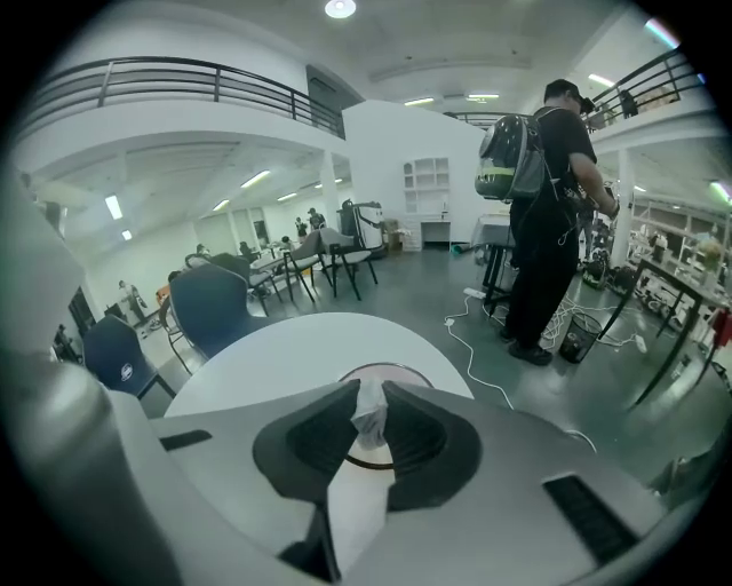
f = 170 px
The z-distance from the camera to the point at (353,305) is 2.4 meters.
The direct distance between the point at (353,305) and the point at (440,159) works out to 4.5 meters.
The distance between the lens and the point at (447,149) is 3.6 meters.
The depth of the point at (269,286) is 3.3 meters.
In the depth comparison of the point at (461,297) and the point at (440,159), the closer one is the point at (461,297).
